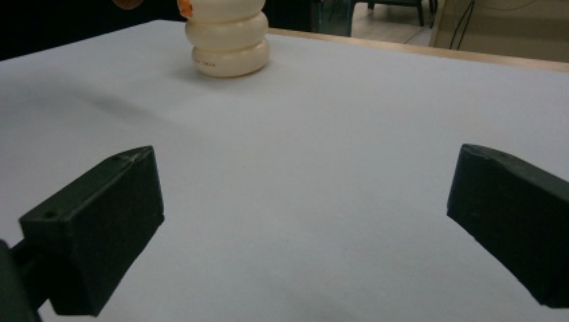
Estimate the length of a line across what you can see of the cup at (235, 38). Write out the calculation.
Real size ≈ 9.2 cm
Edge pixels: (188, 38), (265, 38)
Size in the image = 265 − 188 = 77 px
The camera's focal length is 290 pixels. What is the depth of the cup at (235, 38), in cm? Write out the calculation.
Distance from the camera = focal length × real size ÷ size in the image = 290 × 9.2 ÷ 77 = 34.6 cm
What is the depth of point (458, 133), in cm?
24.1
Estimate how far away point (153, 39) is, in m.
0.54
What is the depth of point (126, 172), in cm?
7.2
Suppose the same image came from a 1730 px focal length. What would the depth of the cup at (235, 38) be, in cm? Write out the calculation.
Distance from the camera = focal length × real size ÷ size in the image = 1730 × 9.2 ÷ 77 = 206.7 cm
